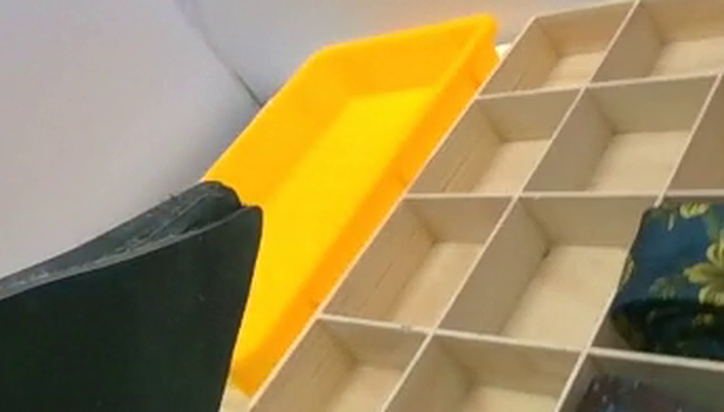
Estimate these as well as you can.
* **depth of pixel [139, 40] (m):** 1.05
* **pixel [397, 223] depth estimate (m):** 0.67
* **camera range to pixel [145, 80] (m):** 1.06
